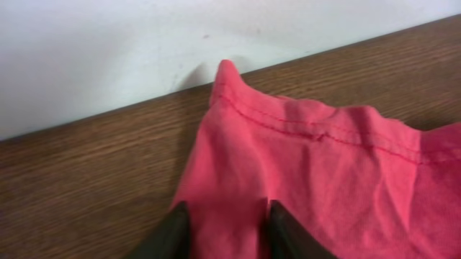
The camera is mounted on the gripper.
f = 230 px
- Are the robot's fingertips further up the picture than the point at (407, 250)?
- Yes.
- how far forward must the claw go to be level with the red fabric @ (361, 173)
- ~18 millimetres.
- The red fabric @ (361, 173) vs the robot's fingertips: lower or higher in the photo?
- Higher.
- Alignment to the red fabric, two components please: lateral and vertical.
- 62 millimetres to the right, then 6 millimetres up.
